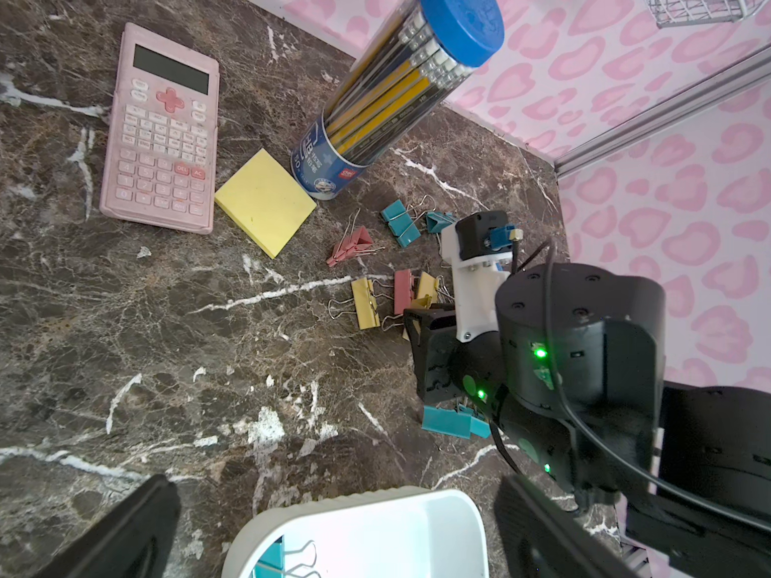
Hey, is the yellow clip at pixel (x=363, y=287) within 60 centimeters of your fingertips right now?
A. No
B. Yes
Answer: B
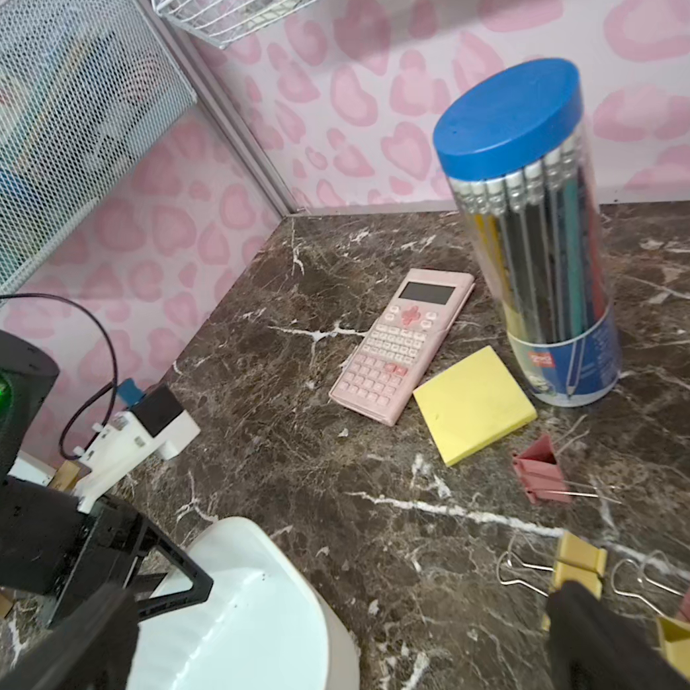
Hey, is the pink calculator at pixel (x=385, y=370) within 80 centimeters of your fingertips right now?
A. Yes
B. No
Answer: A
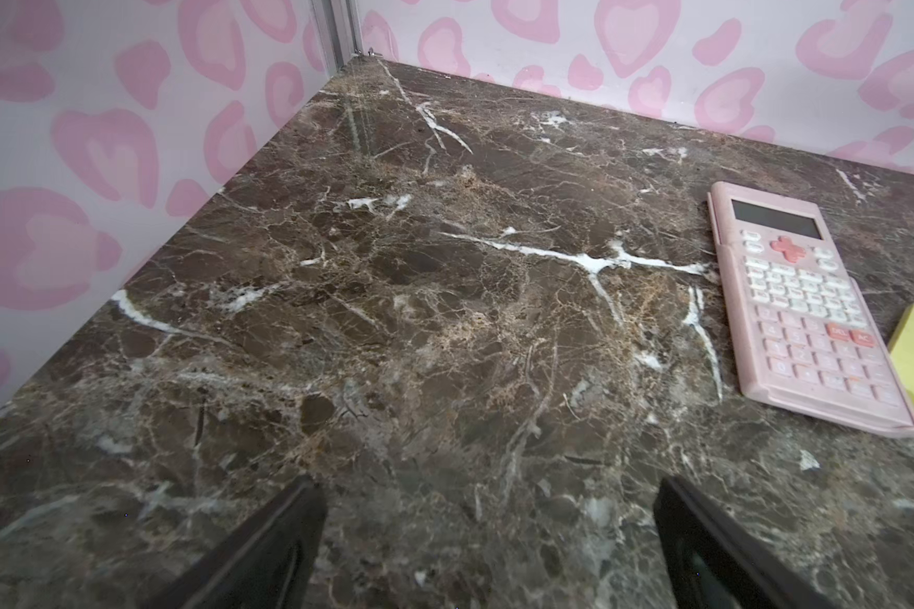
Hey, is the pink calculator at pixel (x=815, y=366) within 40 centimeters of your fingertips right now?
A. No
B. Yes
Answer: B
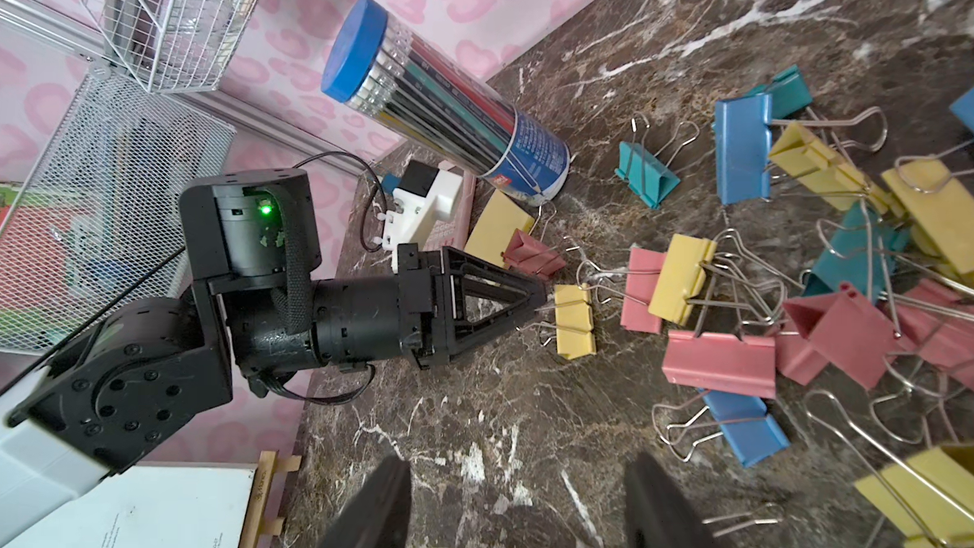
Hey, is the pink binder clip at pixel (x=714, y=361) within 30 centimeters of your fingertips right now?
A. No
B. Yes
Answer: B
